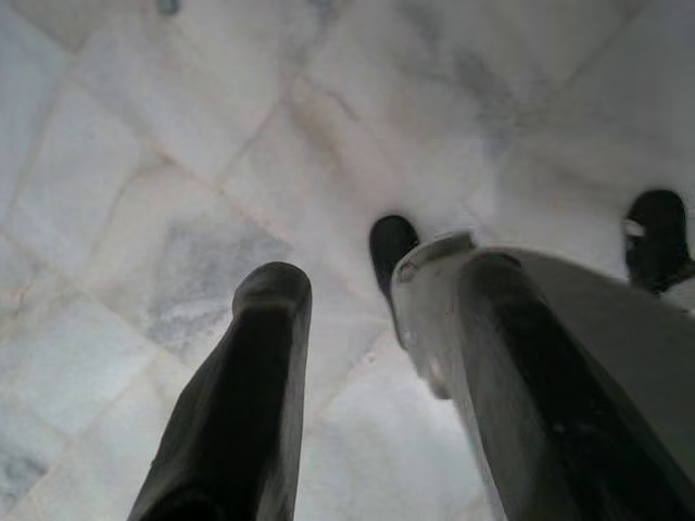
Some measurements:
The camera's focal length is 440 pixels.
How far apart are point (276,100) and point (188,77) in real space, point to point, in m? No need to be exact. 0.12 m
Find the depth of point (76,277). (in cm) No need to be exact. 63 cm
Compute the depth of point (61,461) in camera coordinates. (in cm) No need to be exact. 67 cm
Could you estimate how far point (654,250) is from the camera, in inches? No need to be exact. 22 in
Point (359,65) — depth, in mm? 562 mm
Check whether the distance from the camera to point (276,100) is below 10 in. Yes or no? no
